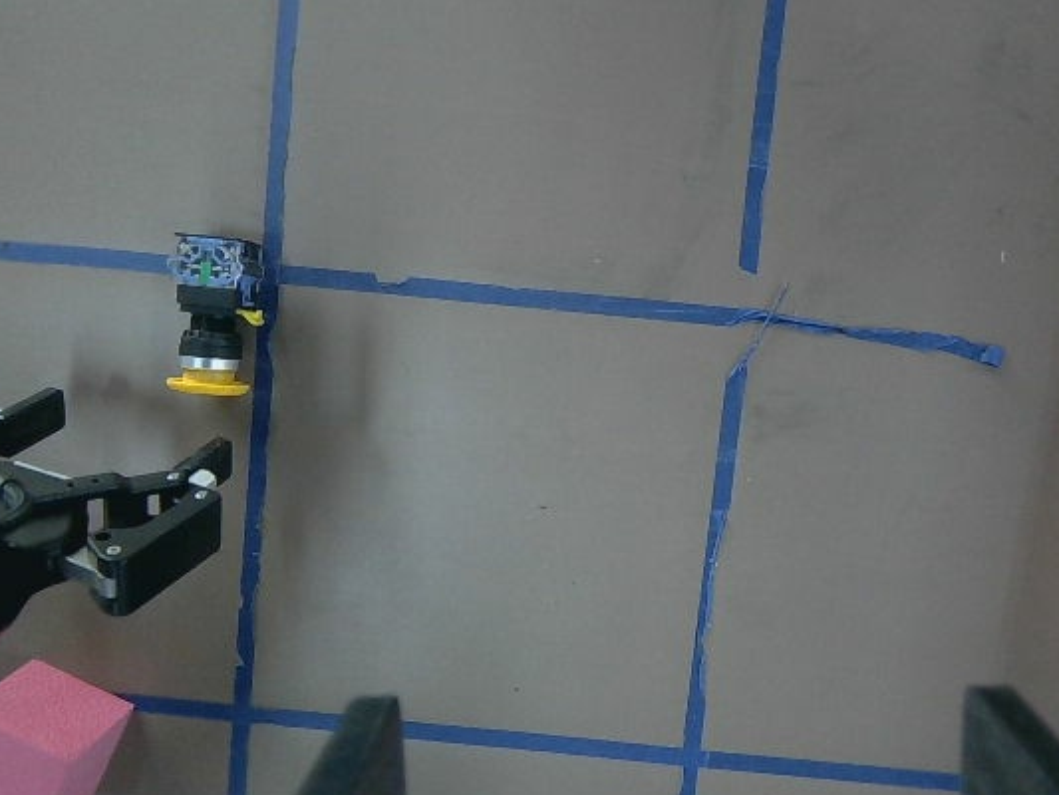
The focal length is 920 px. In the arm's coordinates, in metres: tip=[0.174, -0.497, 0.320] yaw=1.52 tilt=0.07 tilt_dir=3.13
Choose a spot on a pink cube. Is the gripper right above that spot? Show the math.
Pink cube: at (44, 730)
Spot straight below the gripper: (639, 469)
Offset right in the image ~ -0.292 m
Offset up in the image ~ -0.118 m
Image right, in the arm's axes = (cos(yaw), sin(yaw)) = (cos(1.52), sin(1.52)) = (0.051, 0.999)
Image up, in the arm's axes = (-sin(yaw), cos(yaw)) = (-0.999, 0.051)
Move = offset right * image right + offset up * image up = -0.292 * (0.051, 0.999) + (-0.118) * (-0.999, 0.051) = (0.103, -0.298) m
New position = tip + move = (0.174, -0.497) + (0.103, -0.298) = (0.277, -0.795) m
Distance to move = sqrt(0.103**2 + (-0.298)**2) = 0.315 m
Lined up (within 0.02 m)? 0.315 >= 0.02, so no
